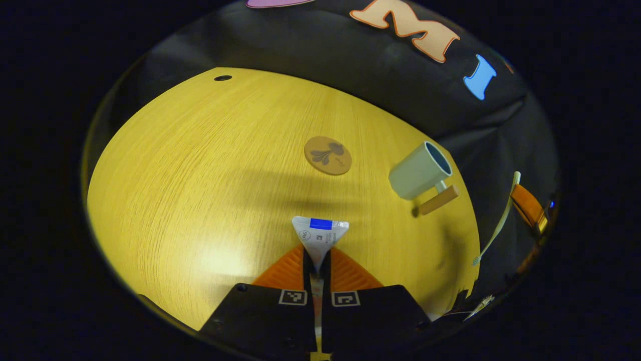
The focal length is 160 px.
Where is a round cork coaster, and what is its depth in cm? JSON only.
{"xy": [328, 156], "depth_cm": 27.1}
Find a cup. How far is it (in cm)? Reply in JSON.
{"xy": [421, 172], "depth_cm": 22.2}
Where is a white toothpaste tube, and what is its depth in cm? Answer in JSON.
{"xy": [319, 232], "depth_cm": 13.1}
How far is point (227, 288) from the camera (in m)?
0.11
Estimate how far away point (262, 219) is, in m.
0.18
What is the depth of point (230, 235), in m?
0.15
